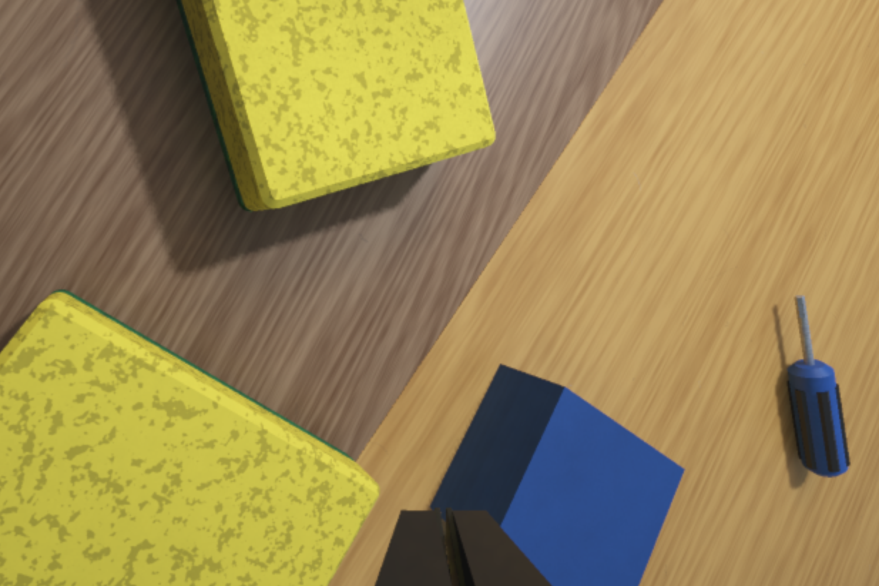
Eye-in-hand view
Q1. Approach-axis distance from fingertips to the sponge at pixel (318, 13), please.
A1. 2.4 inches forward.

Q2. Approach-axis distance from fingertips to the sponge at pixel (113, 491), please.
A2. 1.1 inches forward.

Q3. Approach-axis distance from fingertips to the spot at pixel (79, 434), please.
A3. 1.1 inches forward.

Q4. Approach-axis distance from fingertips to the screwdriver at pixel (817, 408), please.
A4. 6.2 inches forward.

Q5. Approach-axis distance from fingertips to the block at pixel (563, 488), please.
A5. 2.8 inches forward.

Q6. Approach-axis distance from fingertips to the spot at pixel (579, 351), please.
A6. 4.7 inches forward.

